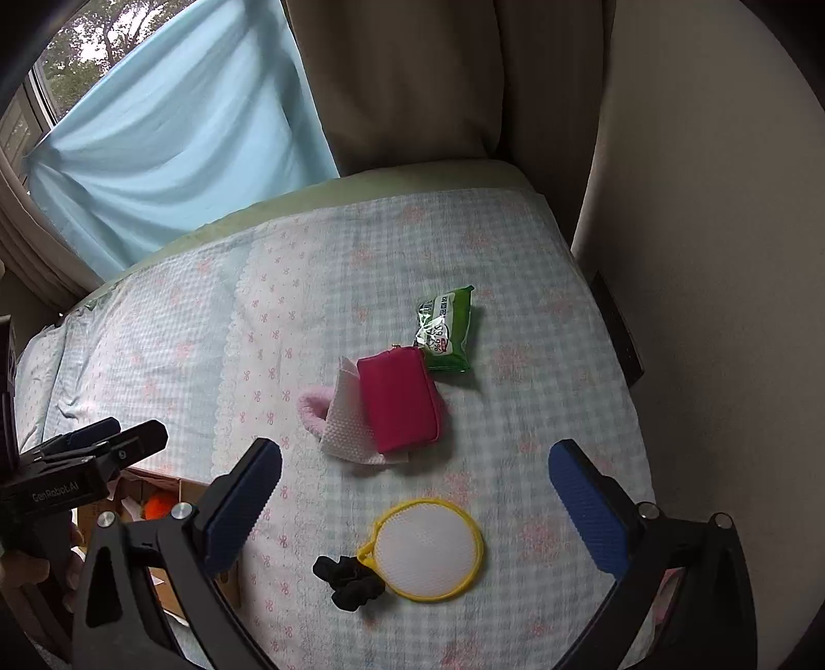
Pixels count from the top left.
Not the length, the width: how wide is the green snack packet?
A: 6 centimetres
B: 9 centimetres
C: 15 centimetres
A: 6 centimetres
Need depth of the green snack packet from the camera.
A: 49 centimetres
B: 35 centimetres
B: 35 centimetres
